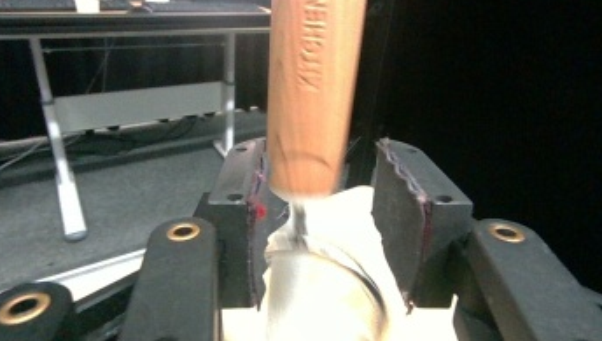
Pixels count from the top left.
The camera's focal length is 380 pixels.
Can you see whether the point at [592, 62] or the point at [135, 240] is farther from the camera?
the point at [135, 240]
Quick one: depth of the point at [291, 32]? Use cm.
9.4 cm
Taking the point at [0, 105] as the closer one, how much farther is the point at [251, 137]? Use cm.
51.3 cm
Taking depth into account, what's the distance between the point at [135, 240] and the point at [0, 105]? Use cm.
97.6 cm
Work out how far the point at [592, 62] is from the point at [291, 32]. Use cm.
116.2 cm
